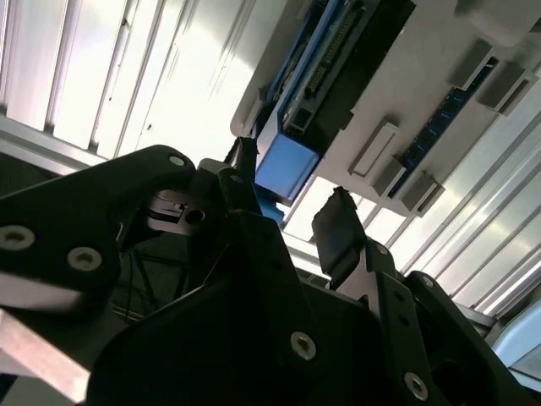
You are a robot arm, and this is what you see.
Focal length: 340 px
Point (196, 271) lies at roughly 102mm from the camera.
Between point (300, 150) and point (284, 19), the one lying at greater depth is point (284, 19).
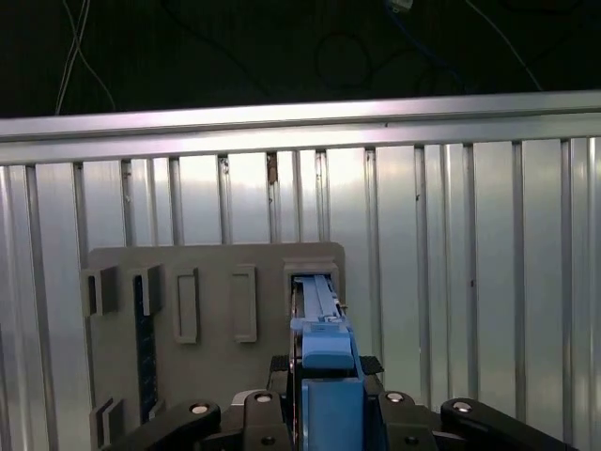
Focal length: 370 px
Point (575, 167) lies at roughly 301mm from the camera.
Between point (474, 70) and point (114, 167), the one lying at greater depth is point (474, 70).
